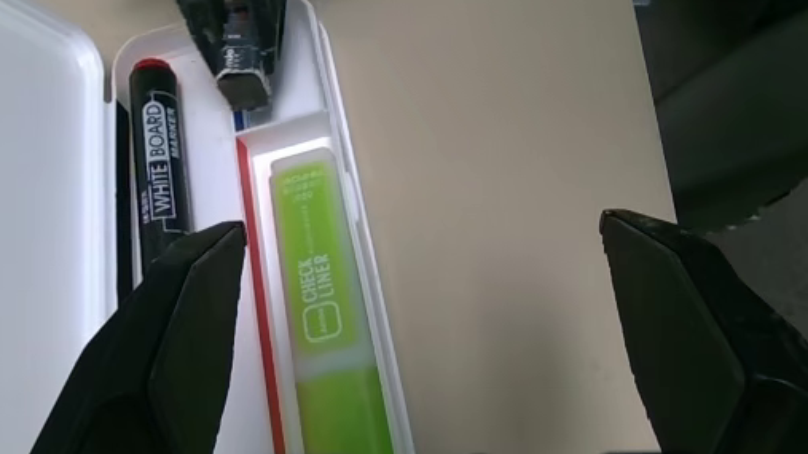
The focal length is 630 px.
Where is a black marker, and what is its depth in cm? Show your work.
Position in the image: (160, 172)
Edge pixels: (136, 166), (184, 163)
Apparent span = sqrt((184 - 136)^2 + (166 - 163)^2) = 48 px
Real span ≈ 1.7 cm
Depth = focal length * real span / apparent span = 630 * 1.7 / 48 = 22.3 cm
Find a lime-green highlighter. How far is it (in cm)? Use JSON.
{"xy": [345, 421], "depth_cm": 18.8}
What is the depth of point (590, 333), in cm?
19.4
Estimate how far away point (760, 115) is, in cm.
34.8
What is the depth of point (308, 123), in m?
0.24
